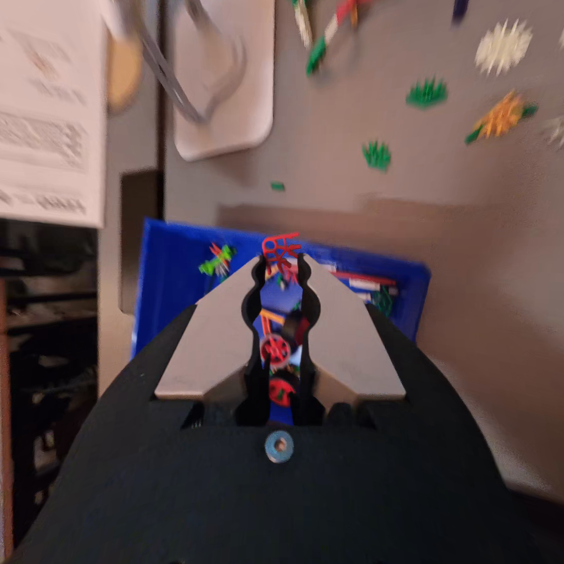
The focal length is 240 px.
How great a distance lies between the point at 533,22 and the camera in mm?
209

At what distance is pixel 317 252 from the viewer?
8.31 inches

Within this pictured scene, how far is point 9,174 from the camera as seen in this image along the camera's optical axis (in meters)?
0.17

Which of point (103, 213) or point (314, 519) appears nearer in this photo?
point (314, 519)

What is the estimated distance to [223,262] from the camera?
13.37 inches

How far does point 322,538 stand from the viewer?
0.125ft

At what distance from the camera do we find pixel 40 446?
1746 millimetres

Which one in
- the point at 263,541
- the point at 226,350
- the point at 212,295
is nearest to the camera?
the point at 263,541

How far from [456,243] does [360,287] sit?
103 mm

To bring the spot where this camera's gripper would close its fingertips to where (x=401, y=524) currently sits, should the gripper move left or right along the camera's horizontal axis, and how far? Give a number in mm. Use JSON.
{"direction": "right", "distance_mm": 20}

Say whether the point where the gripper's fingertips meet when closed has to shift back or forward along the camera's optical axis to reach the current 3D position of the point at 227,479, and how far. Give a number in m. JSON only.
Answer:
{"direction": "back", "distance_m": 0.107}

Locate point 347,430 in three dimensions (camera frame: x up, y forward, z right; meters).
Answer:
(-0.033, 0.052, 0.014)

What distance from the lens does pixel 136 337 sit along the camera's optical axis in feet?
0.93

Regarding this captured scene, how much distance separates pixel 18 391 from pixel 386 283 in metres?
1.81

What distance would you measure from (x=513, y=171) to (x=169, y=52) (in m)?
0.50

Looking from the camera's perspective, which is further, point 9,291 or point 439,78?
point 9,291

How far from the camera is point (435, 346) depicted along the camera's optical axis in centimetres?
24.9

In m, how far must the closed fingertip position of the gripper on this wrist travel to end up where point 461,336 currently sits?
0.21

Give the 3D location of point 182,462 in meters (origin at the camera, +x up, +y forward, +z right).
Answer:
(-0.036, 0.047, -0.020)

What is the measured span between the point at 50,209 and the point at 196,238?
150mm

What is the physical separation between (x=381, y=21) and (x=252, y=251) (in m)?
0.29

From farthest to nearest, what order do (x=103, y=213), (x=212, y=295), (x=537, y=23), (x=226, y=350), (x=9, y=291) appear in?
(x=9, y=291), (x=537, y=23), (x=103, y=213), (x=212, y=295), (x=226, y=350)

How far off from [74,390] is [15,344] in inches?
22.86

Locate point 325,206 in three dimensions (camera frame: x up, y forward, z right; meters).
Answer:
(0.093, 0.289, 0.053)

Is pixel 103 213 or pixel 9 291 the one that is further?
pixel 9 291

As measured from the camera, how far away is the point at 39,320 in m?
1.70

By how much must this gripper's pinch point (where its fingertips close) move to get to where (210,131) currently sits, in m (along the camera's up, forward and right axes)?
(0.205, 0.195, -0.105)
